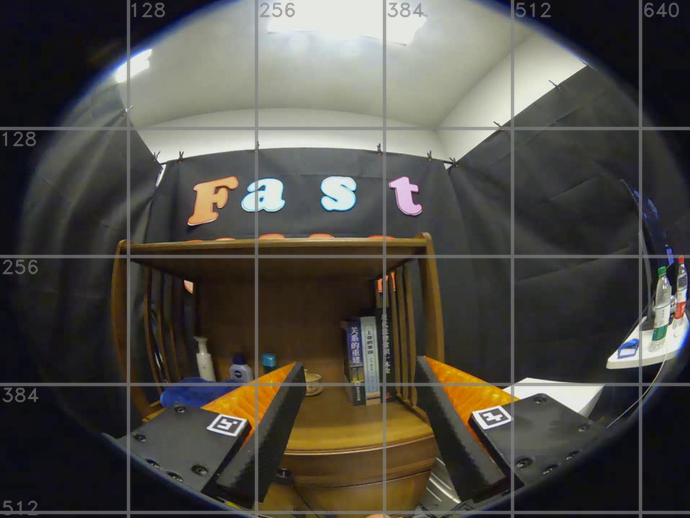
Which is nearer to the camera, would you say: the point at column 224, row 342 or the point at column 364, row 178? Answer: The point at column 224, row 342 is nearer the lens.
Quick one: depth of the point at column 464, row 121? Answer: Depth: 170.4 centimeters.
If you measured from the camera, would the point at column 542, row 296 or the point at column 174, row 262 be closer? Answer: Going with the point at column 174, row 262.
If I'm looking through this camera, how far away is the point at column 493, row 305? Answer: Estimated at 101.3 centimeters.
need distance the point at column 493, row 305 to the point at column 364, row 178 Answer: Roughly 109.4 centimeters.
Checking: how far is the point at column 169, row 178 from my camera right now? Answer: Roughly 106.0 centimeters.
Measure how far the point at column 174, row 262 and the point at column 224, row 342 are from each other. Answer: Estimated: 33.0 centimeters.
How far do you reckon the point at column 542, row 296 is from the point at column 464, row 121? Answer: ~201.9 centimeters
